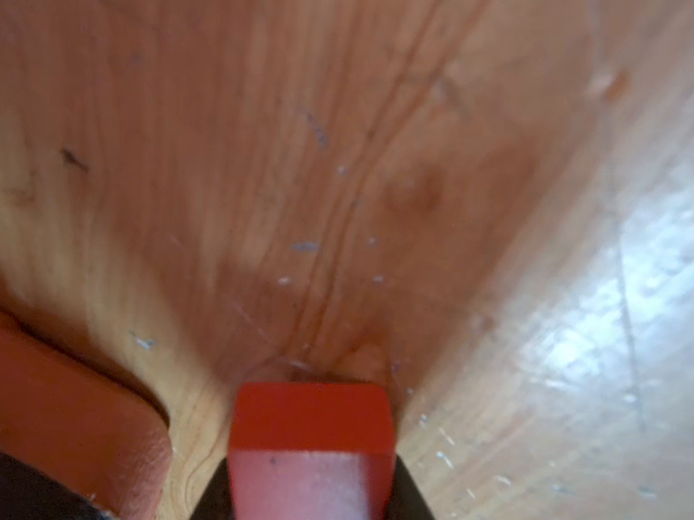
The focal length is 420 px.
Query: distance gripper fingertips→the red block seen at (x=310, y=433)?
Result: 27 mm
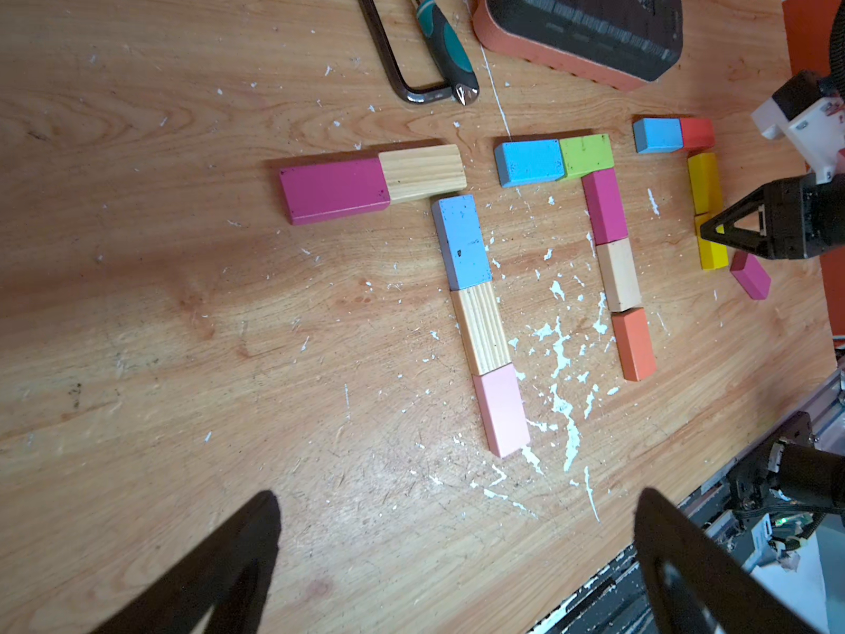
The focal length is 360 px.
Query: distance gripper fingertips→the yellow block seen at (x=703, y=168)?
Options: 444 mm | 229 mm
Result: 444 mm
